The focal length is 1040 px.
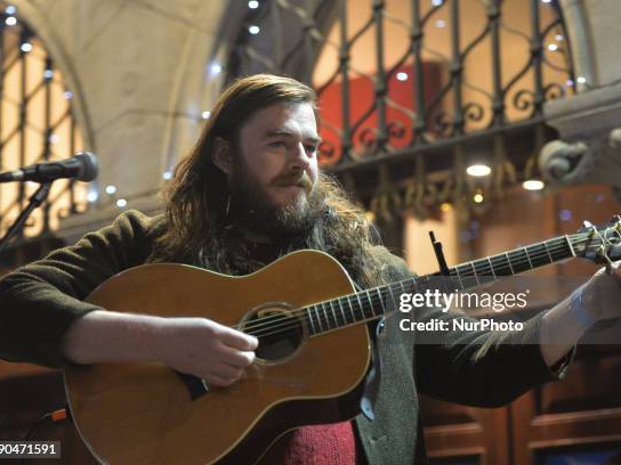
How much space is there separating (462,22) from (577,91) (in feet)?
2.74

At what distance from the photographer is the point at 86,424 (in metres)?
2.01

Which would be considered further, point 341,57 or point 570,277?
point 341,57

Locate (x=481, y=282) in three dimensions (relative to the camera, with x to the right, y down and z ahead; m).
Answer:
(0.33, 0.10, 2.00)

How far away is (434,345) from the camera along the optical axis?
215 cm

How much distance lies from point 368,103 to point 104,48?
1.53 meters

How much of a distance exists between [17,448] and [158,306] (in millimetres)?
467

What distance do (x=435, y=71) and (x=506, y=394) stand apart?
2.70m

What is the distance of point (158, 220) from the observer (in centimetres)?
228

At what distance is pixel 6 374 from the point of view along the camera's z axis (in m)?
5.70

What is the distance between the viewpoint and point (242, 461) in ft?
6.37

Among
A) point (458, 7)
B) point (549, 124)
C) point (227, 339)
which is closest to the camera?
point (227, 339)

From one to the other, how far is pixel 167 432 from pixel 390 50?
306 centimetres

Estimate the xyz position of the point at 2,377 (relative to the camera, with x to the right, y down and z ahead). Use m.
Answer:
(-1.68, 0.79, 5.68)

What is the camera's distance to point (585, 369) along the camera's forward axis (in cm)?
398

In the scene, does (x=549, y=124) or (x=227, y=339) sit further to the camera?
(x=549, y=124)

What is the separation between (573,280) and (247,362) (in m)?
0.66

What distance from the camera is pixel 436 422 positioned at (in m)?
4.33

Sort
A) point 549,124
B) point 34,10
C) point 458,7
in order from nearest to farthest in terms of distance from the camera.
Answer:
1. point 549,124
2. point 458,7
3. point 34,10

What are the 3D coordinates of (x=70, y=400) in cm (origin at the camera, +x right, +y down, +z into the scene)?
(-47, 33, 203)

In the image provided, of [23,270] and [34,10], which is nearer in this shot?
[23,270]

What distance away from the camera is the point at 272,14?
516cm

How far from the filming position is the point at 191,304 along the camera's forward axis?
2.07 meters
